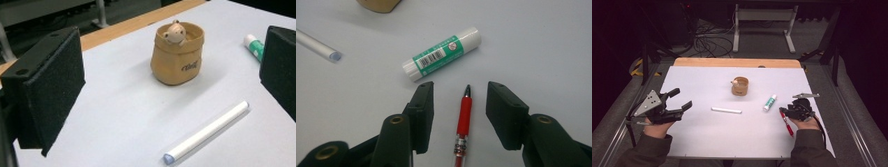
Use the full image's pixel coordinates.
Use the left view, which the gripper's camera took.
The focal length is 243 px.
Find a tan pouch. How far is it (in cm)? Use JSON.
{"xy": [178, 60], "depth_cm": 36.1}
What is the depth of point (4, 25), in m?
1.602
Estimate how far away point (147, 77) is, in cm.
40.8
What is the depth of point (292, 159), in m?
0.270
